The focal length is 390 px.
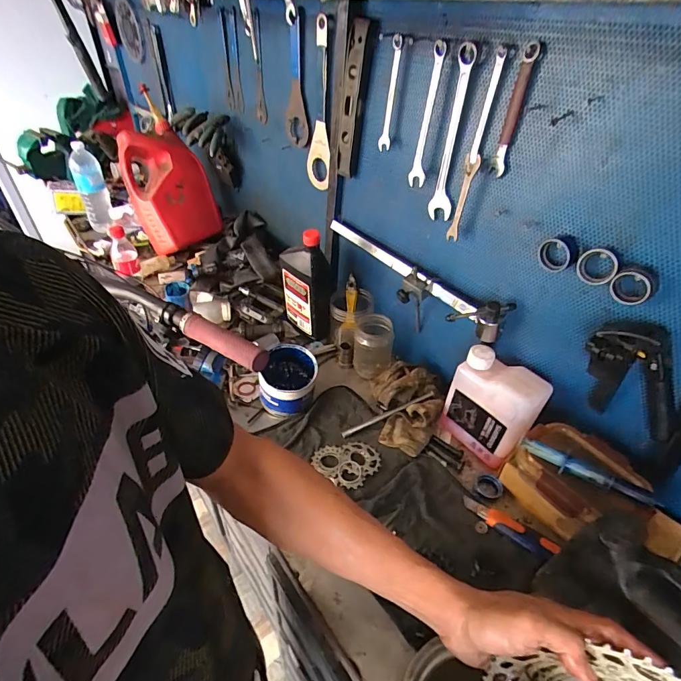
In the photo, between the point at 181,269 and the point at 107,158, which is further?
the point at 107,158

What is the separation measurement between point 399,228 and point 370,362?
0.25 metres

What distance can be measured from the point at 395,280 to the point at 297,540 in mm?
467

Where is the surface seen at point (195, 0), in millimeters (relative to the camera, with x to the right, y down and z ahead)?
(-190, -442, 518)

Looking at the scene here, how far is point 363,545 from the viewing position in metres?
0.37

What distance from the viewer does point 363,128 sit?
644mm

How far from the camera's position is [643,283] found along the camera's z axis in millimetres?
432

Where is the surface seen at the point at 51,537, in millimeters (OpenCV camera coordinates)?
(-133, 91, 174)

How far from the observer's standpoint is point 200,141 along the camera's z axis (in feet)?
3.08

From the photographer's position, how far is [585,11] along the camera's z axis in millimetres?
393

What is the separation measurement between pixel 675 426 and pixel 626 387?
0.207 feet

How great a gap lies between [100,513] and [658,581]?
0.47 metres

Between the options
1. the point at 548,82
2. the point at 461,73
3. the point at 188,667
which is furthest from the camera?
the point at 461,73

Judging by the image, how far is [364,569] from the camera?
0.37 meters

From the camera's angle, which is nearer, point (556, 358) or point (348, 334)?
point (556, 358)

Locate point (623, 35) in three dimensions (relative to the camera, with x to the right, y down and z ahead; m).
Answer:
(0.264, -0.285, 0.386)

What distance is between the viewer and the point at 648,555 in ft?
1.27

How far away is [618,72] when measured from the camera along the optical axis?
1.315 feet

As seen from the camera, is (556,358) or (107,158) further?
(107,158)

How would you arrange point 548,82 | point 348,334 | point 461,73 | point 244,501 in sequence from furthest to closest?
point 348,334 → point 461,73 → point 548,82 → point 244,501

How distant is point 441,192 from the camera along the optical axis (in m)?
0.59

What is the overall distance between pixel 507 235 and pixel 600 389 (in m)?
0.23

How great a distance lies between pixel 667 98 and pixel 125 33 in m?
1.51
